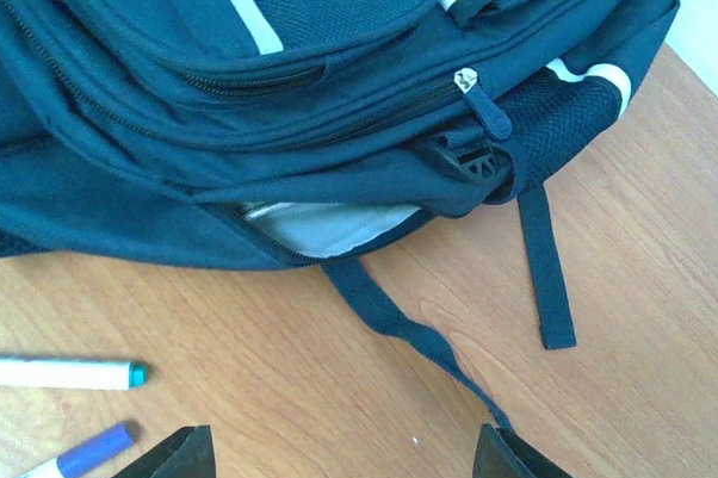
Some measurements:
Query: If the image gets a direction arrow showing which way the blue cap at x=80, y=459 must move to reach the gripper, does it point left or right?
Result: Right.
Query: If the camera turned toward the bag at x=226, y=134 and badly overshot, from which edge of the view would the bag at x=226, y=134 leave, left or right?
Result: Right.
